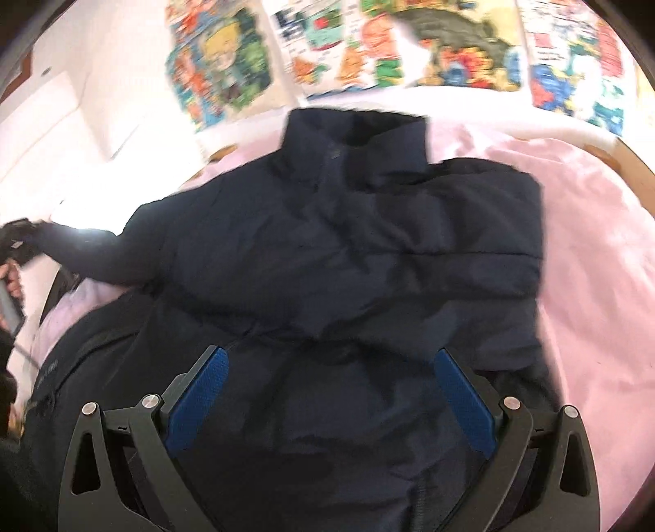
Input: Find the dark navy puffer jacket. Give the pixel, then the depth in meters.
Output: (348, 246), 0.257 meters
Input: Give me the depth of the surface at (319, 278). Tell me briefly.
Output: Roughly 0.235 meters from the viewpoint.
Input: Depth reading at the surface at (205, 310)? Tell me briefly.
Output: Depth: 0.236 meters.
